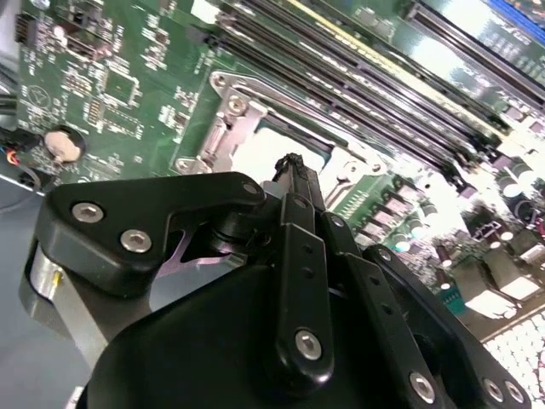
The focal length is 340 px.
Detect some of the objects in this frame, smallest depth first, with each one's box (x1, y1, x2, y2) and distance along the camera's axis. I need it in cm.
1. black memory slot: [406, 1, 545, 110]; 13.4 cm
2. black memory slot: [215, 32, 450, 171]; 15.3 cm
3. black memory slot: [242, 0, 485, 143]; 16.0 cm
4. black memory slot: [302, 0, 511, 133]; 16.0 cm
5. black memory slot: [232, 11, 468, 157]; 16.1 cm
6. green circuit board: [17, 0, 545, 232]; 17.2 cm
7. black cylindrical capacitor: [496, 220, 514, 241]; 19.1 cm
8. black cylindrical capacitor: [485, 232, 501, 250]; 19.5 cm
9. black cylindrical capacitor: [435, 245, 452, 268]; 21.0 cm
10. black cylindrical capacitor: [435, 269, 451, 291]; 22.0 cm

